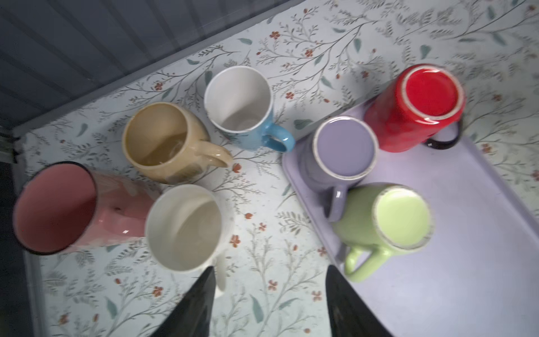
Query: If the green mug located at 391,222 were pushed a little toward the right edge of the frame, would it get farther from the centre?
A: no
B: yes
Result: B
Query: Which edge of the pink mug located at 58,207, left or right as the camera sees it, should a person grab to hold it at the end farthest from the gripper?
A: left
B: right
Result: A
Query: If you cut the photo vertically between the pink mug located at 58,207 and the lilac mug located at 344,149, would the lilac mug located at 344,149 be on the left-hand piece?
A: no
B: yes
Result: A
